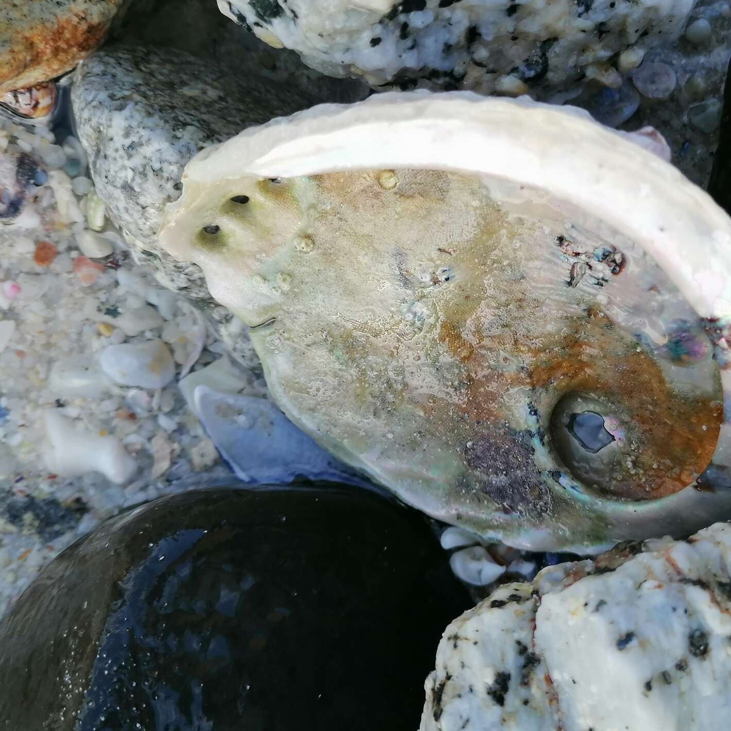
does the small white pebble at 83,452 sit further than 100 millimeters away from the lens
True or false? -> True.
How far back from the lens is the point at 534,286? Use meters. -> 0.172
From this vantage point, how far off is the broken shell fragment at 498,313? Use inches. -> 7.0
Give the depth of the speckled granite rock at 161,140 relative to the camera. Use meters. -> 0.184
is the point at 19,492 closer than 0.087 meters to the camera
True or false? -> False.
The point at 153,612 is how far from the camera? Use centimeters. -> 17.5
